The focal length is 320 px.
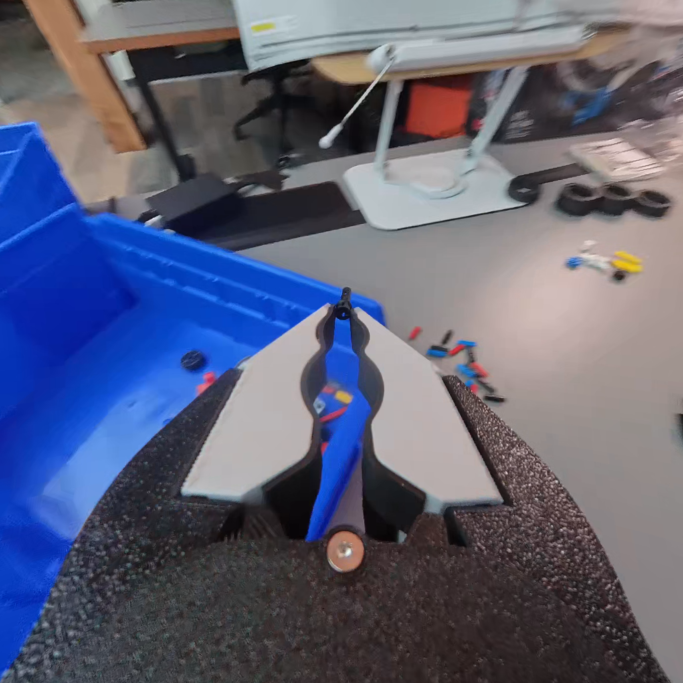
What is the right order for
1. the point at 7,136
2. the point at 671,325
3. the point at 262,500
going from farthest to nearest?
the point at 7,136
the point at 671,325
the point at 262,500

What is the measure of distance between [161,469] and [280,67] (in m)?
2.335

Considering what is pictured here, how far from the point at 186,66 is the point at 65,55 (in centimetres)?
97.6

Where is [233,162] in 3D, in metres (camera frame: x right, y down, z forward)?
(-0.667, -1.084, 1.978)

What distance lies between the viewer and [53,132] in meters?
2.287

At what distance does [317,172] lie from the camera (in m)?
0.495

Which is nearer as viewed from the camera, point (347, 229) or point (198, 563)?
point (198, 563)

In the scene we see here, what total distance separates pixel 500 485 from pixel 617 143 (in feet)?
2.196

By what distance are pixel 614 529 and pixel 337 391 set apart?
20.7 cm

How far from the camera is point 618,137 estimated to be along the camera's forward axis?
52.2cm

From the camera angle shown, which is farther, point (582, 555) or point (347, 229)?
point (347, 229)

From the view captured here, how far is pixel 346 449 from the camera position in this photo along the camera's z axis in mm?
194

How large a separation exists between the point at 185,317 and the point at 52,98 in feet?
12.679

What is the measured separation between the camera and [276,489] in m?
0.065

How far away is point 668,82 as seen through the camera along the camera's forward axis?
489mm

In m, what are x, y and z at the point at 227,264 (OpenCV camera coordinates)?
(-0.082, -0.055, 0.232)

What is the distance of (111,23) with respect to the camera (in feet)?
4.113

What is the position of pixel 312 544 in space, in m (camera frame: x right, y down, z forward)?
(-0.005, 0.034, 0.053)

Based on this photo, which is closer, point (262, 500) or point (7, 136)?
point (262, 500)

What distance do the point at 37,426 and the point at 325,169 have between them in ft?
1.533

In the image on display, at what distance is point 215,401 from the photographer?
0.280 ft

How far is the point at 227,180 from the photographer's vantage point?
0.486m

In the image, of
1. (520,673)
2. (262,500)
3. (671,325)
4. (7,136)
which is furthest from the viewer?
(7,136)
